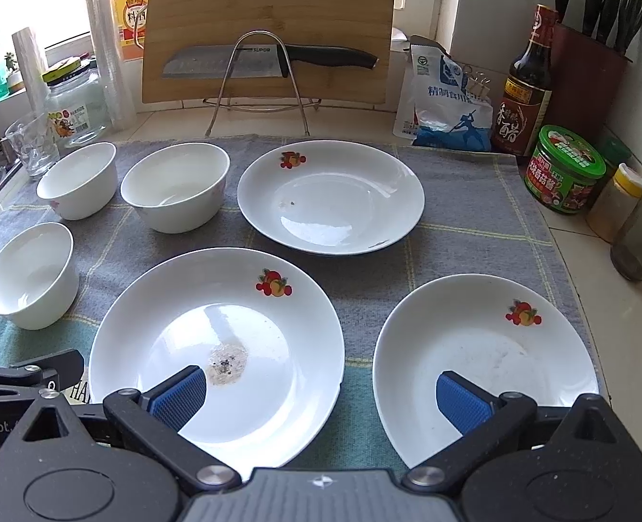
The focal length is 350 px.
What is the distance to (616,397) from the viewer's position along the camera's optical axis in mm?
229

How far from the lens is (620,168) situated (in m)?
0.328

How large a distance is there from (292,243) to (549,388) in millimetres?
249

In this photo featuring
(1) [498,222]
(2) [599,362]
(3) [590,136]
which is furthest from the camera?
(3) [590,136]

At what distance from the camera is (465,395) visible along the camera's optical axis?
102mm

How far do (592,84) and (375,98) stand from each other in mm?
328

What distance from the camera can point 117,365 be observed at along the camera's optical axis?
8.99 inches

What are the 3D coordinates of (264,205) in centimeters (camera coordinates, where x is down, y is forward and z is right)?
(-5.7, 36.3, -5.8)

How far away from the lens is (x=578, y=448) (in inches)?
1.97

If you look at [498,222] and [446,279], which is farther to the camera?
[498,222]

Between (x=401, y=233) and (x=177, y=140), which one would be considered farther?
(x=177, y=140)

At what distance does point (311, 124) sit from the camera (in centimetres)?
51.4

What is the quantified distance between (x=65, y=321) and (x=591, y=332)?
1.682 feet

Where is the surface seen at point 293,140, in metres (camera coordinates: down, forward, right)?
(-0.167, 0.475, -0.038)

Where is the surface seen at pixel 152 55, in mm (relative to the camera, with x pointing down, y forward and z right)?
(-313, 431, -252)

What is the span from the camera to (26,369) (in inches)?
4.14

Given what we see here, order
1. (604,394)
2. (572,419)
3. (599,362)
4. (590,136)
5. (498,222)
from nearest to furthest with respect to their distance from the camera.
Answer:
(572,419) < (604,394) < (599,362) < (498,222) < (590,136)

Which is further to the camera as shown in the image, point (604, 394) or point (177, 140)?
point (177, 140)

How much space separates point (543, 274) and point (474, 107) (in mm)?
264

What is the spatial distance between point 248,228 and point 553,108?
45.2cm

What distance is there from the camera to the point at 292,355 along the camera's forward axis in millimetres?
254

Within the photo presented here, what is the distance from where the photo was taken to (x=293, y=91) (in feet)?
1.486

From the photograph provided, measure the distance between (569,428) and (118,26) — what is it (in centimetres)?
72.0
